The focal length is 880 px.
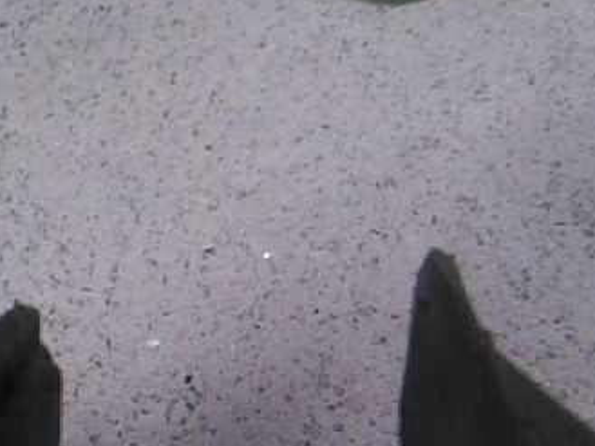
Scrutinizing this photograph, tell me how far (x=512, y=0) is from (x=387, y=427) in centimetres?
17.3

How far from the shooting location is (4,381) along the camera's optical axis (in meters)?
0.10

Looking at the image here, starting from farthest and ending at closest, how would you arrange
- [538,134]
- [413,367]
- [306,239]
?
[538,134], [306,239], [413,367]

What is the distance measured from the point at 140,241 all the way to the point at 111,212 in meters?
0.01

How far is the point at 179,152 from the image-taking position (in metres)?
0.30

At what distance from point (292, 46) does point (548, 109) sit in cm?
9.6

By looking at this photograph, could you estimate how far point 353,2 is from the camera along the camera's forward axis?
33.8 centimetres

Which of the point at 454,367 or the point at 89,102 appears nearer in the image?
the point at 454,367

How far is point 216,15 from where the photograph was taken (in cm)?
32.9

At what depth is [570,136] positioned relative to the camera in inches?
12.65

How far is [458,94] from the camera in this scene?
32.5 cm

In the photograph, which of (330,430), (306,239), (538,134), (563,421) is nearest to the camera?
(563,421)

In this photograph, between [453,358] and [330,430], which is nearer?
[453,358]

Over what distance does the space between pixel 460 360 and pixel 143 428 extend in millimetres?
178

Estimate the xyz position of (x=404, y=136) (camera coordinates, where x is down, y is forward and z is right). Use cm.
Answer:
(-3.1, 31.5, 3.8)

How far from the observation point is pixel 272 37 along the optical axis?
0.33 metres

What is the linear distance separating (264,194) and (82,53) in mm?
87

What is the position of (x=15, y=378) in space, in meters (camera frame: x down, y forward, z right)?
(0.017, 0.099, -0.032)

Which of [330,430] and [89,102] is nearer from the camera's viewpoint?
[330,430]

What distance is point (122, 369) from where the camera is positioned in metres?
0.27

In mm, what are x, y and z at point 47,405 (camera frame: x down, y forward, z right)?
(23, 110, -31)

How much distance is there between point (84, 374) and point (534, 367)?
0.14 m

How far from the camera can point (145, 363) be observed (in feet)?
0.90
